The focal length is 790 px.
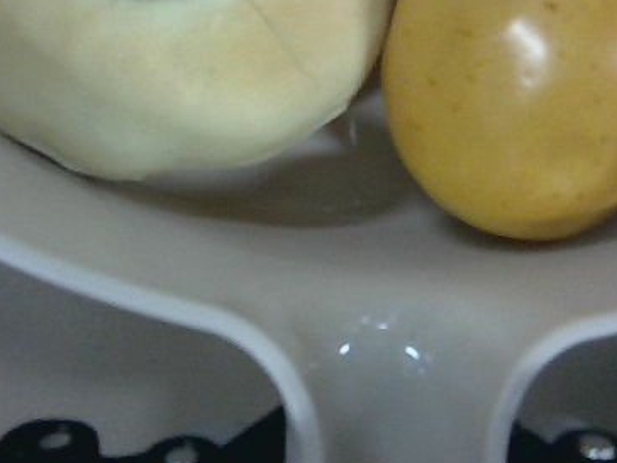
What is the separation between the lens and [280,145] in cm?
14.9

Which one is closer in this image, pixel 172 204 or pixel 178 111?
pixel 178 111

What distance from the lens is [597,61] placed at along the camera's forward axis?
124 millimetres

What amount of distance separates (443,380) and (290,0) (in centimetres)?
6.9

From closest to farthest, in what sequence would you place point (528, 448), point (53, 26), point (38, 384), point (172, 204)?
point (528, 448), point (53, 26), point (172, 204), point (38, 384)

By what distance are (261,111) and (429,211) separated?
5.2 cm

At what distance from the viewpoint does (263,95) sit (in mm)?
140

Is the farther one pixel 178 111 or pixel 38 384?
pixel 38 384

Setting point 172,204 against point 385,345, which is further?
point 172,204

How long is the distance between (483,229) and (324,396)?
5.1 cm

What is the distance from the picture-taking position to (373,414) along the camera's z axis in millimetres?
120

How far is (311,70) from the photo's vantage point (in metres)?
0.140

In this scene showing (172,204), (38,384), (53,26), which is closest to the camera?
(53,26)

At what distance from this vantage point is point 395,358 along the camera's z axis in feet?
0.408

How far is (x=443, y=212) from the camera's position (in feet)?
0.569

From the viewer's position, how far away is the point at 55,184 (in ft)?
0.469

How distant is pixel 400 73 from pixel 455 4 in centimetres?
1.6

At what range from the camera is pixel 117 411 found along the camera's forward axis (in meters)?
0.189

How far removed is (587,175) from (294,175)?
2.64 inches

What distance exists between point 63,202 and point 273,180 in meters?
0.053

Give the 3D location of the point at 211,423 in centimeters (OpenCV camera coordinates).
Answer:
(-2.3, 4.6, 19.3)

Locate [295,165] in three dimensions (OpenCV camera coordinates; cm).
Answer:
(-0.3, -1.5, 17.8)

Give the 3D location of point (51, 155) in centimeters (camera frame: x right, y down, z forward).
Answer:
(-4.8, -1.4, 14.9)
